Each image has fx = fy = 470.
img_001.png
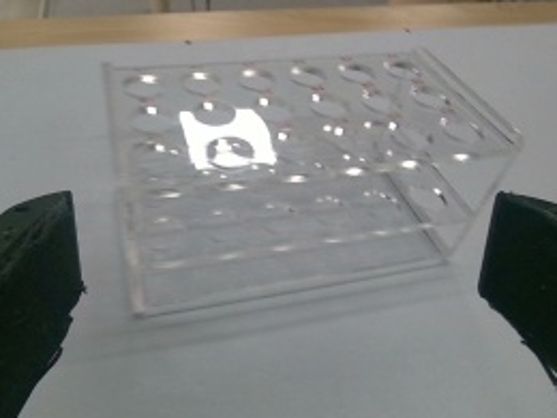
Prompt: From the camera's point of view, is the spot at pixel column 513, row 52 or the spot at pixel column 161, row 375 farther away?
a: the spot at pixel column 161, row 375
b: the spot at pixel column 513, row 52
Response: b

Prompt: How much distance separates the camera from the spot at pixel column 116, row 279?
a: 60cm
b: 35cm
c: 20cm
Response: c

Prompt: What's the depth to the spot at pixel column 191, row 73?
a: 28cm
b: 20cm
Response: b

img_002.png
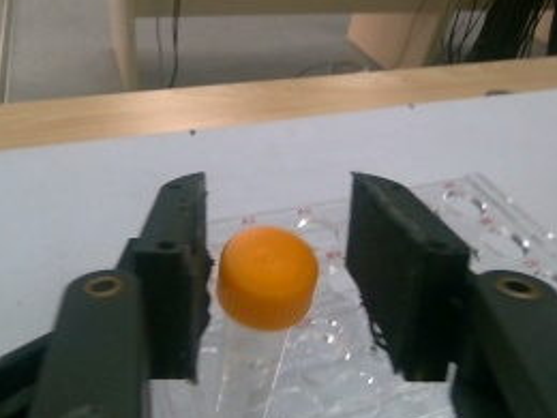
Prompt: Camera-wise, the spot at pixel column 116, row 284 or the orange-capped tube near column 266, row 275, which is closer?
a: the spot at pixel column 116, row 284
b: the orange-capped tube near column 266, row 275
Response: a

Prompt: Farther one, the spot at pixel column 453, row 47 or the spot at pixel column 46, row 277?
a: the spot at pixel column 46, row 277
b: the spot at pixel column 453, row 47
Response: b

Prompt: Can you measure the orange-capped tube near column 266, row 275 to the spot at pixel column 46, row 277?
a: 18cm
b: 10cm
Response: a

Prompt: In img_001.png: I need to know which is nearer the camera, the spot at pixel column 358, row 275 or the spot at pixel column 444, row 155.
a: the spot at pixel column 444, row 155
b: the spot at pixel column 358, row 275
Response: a

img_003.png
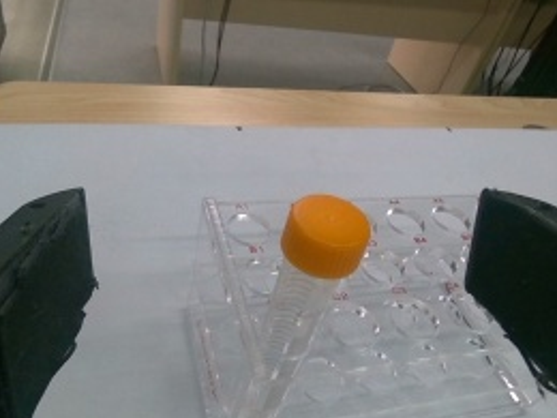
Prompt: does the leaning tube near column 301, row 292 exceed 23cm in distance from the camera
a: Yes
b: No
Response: b

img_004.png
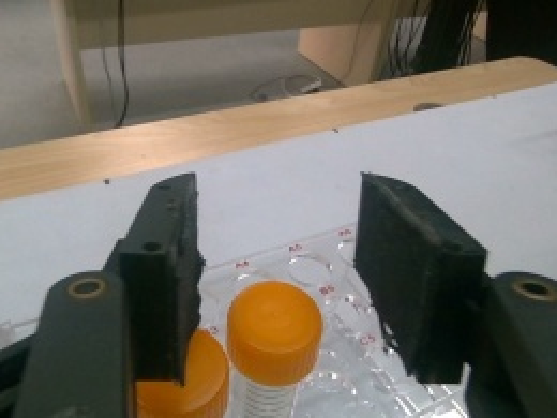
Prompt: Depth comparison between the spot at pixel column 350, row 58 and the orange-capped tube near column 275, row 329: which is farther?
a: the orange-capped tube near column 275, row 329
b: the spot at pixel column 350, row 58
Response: b

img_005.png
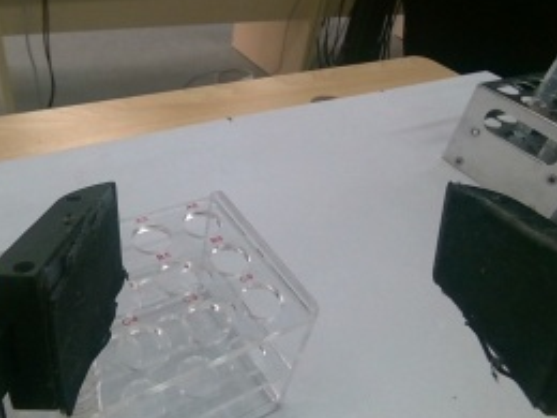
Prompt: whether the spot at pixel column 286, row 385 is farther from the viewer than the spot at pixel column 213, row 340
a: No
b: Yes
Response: b

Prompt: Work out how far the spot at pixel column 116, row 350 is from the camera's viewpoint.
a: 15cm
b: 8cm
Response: a

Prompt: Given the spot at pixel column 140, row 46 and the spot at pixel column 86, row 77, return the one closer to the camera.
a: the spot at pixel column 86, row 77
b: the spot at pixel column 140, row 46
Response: a

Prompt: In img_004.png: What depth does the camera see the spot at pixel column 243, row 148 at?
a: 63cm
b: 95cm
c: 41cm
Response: c

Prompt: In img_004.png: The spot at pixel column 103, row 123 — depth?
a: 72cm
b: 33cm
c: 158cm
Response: c

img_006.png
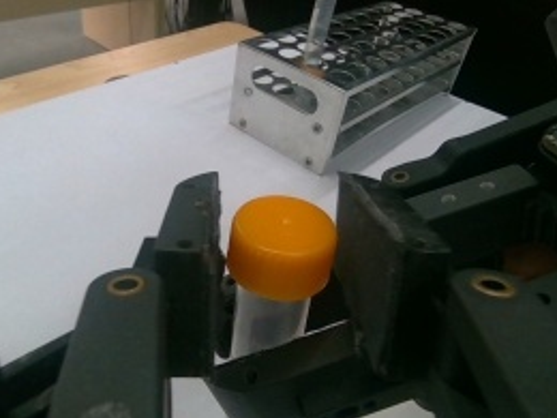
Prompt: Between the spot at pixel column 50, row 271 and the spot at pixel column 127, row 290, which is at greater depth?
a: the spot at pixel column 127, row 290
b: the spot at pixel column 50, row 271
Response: b

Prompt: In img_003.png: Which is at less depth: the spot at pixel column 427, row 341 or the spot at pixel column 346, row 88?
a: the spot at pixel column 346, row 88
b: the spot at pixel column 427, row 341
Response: b

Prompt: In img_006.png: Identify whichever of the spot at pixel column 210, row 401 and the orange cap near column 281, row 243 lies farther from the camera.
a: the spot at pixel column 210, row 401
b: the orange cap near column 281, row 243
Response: a

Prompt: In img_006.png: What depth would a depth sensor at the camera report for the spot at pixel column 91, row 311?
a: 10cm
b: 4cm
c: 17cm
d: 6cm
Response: d

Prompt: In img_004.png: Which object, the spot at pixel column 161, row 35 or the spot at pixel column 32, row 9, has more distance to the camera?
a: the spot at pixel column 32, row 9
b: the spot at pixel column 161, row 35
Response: a

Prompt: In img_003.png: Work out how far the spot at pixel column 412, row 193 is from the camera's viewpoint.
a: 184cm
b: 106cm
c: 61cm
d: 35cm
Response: d

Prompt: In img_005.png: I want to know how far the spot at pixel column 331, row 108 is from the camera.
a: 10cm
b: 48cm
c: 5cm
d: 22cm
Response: b

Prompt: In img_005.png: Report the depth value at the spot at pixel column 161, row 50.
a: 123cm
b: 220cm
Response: b

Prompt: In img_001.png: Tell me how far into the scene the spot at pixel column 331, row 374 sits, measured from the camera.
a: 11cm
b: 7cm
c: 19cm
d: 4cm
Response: c

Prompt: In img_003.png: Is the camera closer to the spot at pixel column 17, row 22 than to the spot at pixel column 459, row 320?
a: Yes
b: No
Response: b

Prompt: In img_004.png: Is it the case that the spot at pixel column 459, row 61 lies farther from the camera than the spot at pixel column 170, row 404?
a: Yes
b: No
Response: a

